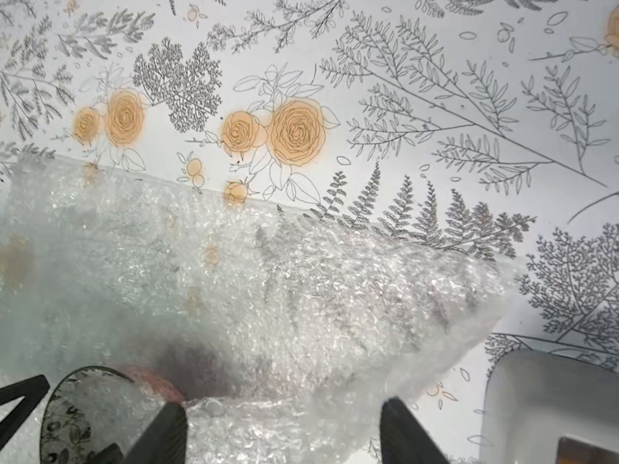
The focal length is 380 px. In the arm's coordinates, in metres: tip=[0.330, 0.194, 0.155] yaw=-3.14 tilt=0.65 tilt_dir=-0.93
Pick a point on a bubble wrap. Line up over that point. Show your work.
Bubble wrap: pixel (293, 317)
Spot straight below the gripper: (377, 312)
Offset right in the picture ≈ -0.052 m
Offset up in the picture ≈ -0.008 m
Picture right, in the arm's axes = (cos(yaw), sin(yaw)) = (cos(-3.14), sin(-3.14)) = (-1.000, -0.002)
Picture up, in the arm's axes = (-sin(yaw), cos(yaw)) = (0.002, -1.000)
Move = offset right × picture right + offset up × picture up = -0.052 × (-1.000, -0.002) + (-0.008) × (0.002, -1.000) = (0.052, 0.008) m
New position = tip + move = (0.330, 0.194) + (0.052, 0.008) = (0.382, 0.202) m
Length of the move = √(0.052² + 0.008²) = 0.053 m
Lined up before the move (within 0.02 m)? 0.053 ≥ 0.02, so no
